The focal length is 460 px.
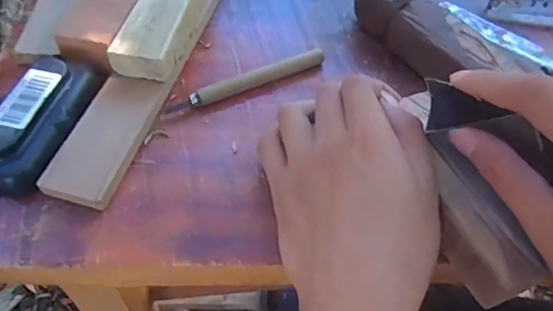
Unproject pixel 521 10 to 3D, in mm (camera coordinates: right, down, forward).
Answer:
(210, -125, 405)

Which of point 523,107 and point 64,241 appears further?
point 64,241

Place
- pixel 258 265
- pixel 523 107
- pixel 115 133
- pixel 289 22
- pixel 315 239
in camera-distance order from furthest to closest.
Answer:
pixel 289 22
pixel 115 133
pixel 258 265
pixel 315 239
pixel 523 107

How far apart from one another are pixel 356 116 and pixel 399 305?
100mm

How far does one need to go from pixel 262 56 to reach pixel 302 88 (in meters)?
0.045

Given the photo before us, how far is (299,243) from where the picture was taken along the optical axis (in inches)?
9.80

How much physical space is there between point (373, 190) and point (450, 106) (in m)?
0.077

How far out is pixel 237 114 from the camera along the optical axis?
329 millimetres

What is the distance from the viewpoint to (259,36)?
15.04 inches

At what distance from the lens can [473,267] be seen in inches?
9.76

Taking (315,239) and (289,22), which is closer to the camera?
(315,239)

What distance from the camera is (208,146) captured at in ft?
1.023

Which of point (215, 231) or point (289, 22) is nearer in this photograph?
point (215, 231)

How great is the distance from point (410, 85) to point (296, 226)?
0.539 ft

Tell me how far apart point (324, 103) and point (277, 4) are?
0.564ft

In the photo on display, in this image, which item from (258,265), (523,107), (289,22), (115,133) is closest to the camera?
(523,107)

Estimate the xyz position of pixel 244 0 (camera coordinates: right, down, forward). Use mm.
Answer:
(-29, -138, 413)

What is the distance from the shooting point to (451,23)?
336 millimetres

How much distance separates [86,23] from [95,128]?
8.5 cm

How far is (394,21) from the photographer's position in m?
0.354

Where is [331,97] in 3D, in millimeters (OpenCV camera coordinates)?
(33, -34, 278)

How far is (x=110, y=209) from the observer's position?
0.280 metres

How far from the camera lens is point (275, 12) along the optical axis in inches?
15.99
